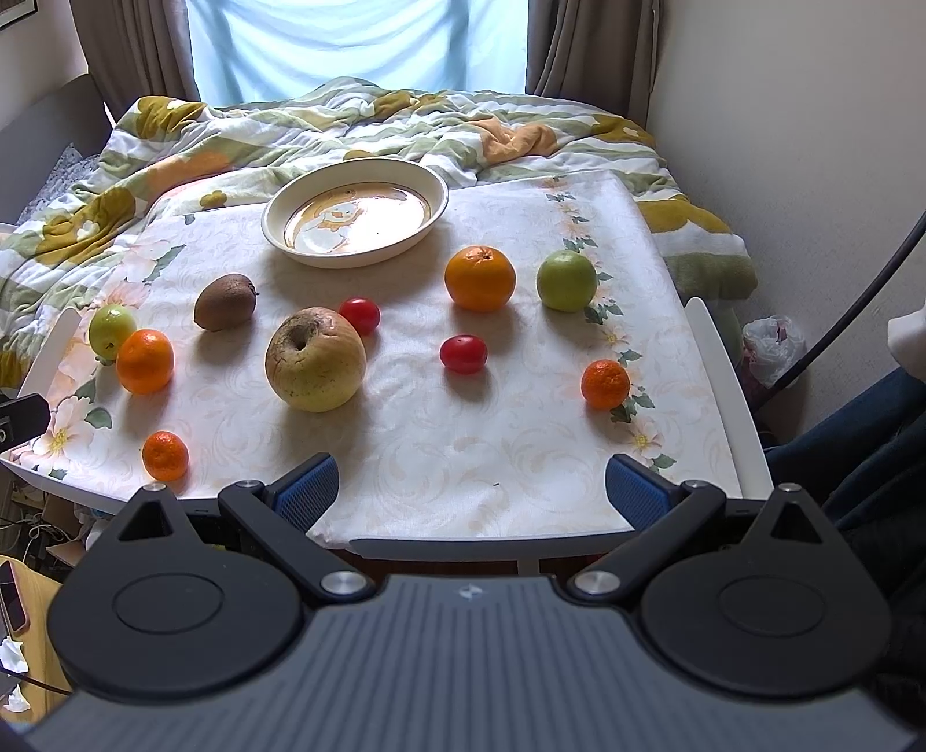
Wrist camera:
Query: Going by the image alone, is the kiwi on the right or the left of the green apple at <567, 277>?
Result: left
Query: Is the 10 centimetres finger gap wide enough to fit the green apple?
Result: yes
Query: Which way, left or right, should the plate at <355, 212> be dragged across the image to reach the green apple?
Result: right
